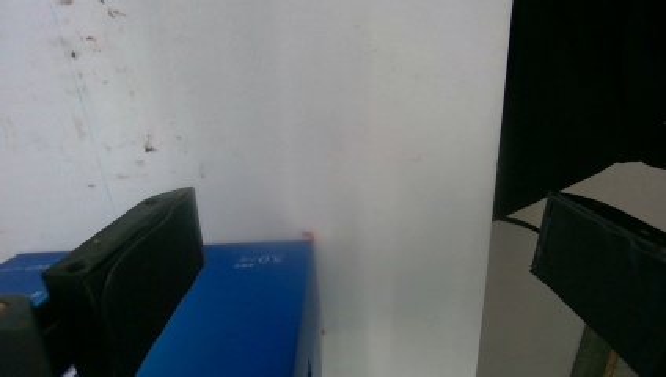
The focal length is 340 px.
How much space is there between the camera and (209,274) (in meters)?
0.23

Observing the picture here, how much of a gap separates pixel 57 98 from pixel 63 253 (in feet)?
0.41

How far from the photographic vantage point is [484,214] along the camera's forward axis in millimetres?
269

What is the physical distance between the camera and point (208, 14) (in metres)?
0.22

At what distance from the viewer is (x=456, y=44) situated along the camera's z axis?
0.748 ft

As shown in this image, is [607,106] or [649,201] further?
[649,201]

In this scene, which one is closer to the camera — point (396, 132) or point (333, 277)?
point (396, 132)

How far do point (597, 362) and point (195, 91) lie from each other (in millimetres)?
1523

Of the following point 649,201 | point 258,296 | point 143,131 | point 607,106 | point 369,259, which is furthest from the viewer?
point 649,201

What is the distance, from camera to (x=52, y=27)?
0.733 ft

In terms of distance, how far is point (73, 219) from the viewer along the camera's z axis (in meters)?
0.27

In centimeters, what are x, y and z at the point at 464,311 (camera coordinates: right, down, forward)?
(11.5, 10.8, 30.0)

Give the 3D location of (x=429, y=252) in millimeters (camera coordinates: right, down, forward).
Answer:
(79, 52, 279)

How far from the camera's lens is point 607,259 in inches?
2.76

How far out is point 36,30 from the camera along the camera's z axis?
0.735 feet

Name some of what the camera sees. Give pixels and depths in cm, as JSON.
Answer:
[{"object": "blue box", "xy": [236, 313], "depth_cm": 19.5}]

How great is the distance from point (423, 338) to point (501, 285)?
90.9 cm

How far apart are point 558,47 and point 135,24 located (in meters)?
0.35
